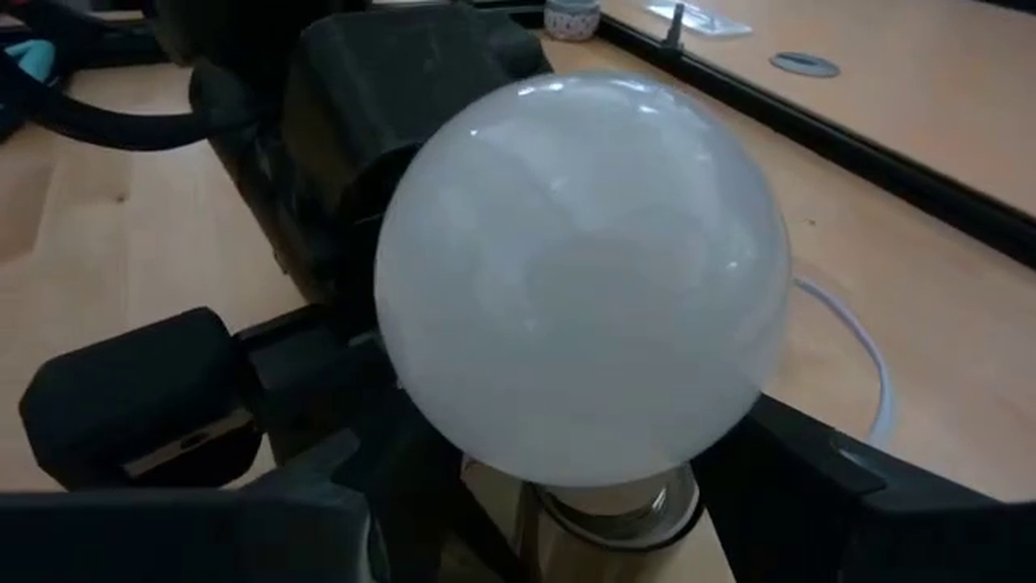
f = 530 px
Looking at the picture, what's the actual width of the lightbulb? (Unit: millimeters)
Answer: Roughly 58 mm
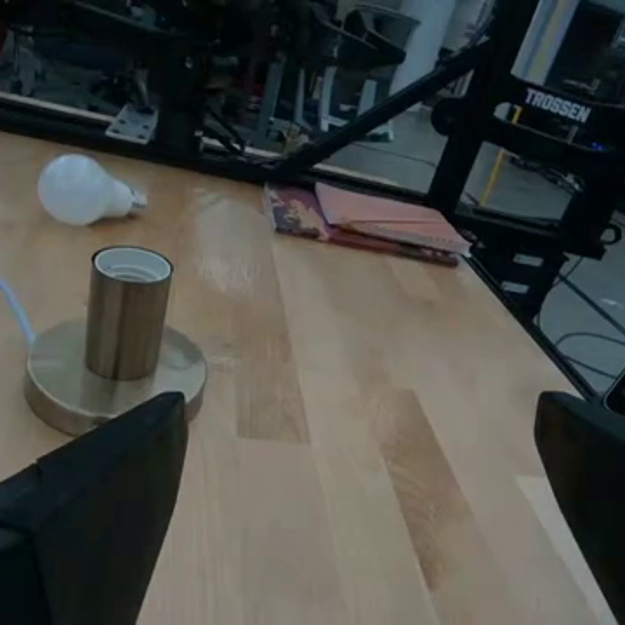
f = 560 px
Looking at the picture, what's the actual width of the white lightbulb? (Unit: millimeters)
Answer: Roughly 74 mm
